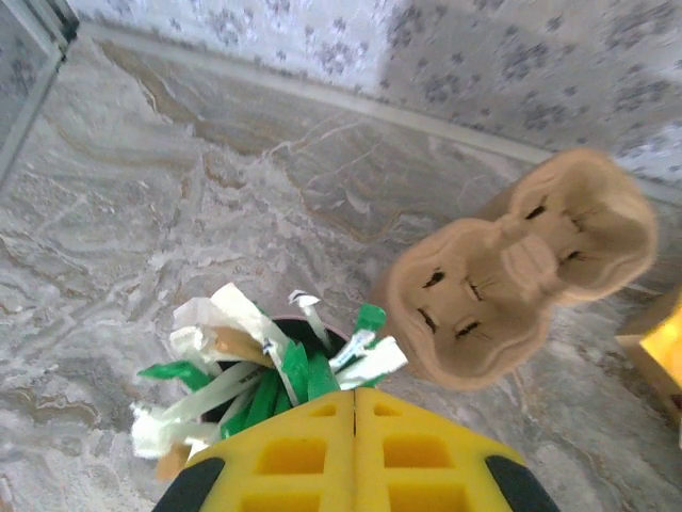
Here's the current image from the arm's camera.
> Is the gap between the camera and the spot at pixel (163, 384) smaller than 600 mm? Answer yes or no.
yes
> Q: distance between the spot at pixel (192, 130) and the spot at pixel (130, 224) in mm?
116 mm
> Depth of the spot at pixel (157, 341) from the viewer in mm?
383 mm
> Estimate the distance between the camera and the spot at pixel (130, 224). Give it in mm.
405 mm
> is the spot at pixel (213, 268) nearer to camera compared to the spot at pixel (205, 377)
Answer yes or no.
no
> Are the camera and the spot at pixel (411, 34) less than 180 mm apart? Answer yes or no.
no
